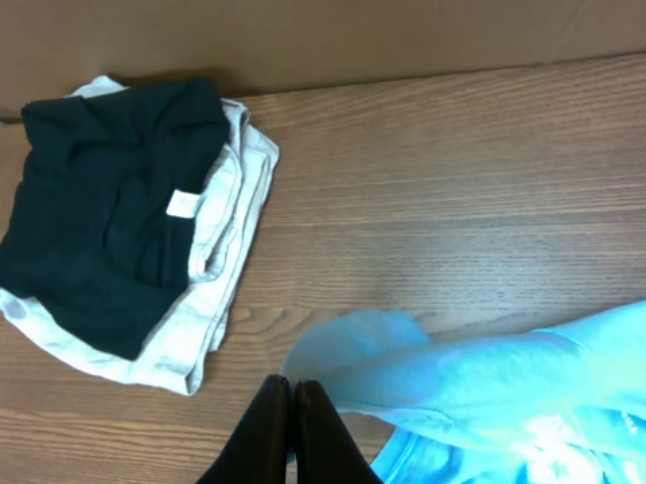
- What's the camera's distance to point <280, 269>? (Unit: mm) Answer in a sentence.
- That's 465 millimeters.
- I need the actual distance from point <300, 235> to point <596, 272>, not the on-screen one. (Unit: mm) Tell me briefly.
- 282 millimeters or so.
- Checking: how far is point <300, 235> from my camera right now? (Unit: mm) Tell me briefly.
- Estimated at 470 millimeters.
